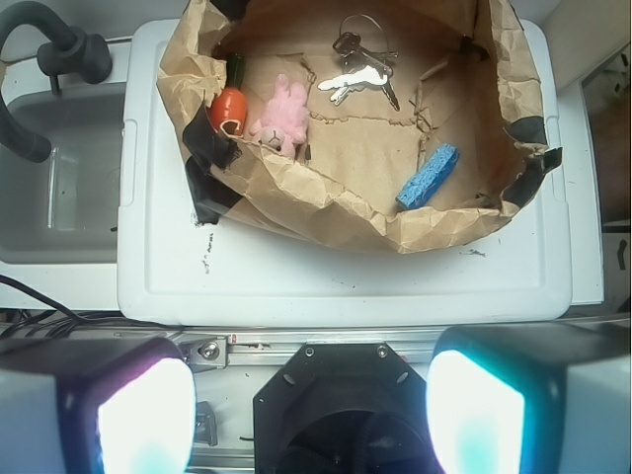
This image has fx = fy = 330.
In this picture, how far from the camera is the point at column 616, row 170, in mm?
294 millimetres.
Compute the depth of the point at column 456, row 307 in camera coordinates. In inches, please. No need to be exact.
11 inches.
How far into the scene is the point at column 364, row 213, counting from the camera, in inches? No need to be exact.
7 inches.
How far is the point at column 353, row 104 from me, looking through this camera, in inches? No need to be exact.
12 inches.
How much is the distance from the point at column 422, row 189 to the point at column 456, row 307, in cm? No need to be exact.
11 centimetres.
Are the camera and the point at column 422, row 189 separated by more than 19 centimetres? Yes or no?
Yes.
